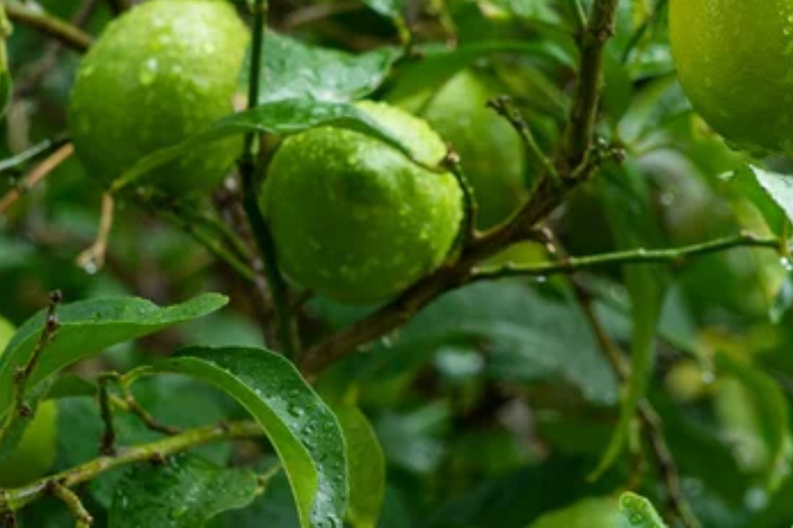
Q: Tell me the distance between the green lemon at x=775, y=28 and the glossy leaf at x=268, y=124. A rough figure will do.
A: About 17 centimeters apart.
Q: For this image, determine the depth of the glossy leaf at x=268, y=124. A rough figure will do.
A: The depth is 71 centimeters.
Q: I want to know how far the green lemon at x=775, y=28 is from the camera. A rough figure will do.
A: About 63 centimeters.
Q: What's the z-distance of the spot at pixel x=659, y=85 from the camera? A rough figure will do.
A: Maybe 89 centimeters.
